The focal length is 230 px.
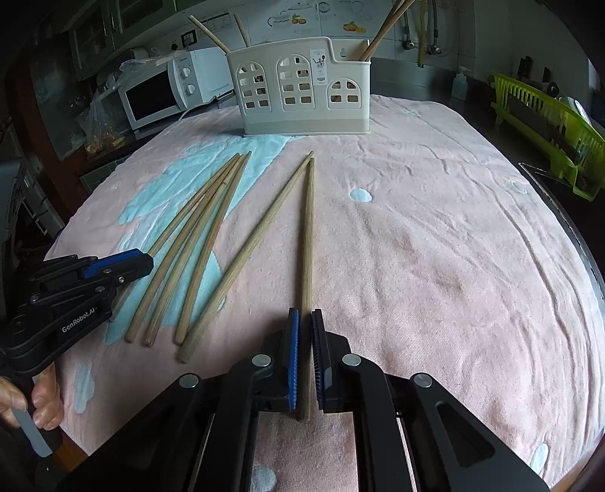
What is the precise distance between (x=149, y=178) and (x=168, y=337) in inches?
10.98

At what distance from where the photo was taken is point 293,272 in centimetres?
15.2

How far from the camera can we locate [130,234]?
20.5 cm

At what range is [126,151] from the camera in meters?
0.66

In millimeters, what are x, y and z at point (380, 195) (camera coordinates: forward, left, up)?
(194, -70, 55)

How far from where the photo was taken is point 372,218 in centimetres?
17.4

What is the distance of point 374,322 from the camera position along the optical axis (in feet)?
0.40

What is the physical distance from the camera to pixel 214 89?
27.86 inches

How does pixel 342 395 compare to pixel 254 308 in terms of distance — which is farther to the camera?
pixel 254 308

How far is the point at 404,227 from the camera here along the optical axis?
0.539 feet

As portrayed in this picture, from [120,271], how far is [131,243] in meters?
0.08

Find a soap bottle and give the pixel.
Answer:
(459,85)

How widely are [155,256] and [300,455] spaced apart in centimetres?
18.8

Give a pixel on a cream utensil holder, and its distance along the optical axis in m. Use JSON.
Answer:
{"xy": [303, 95], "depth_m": 0.254}

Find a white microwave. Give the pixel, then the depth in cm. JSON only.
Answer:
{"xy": [159, 95], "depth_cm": 63.0}

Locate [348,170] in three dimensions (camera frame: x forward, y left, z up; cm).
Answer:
(22.2, -4.7, 8.9)

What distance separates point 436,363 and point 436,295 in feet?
0.15

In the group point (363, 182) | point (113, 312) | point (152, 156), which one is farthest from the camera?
point (152, 156)

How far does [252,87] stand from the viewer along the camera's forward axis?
0.26 meters

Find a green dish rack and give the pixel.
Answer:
[548,125]

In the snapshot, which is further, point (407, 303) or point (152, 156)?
point (152, 156)
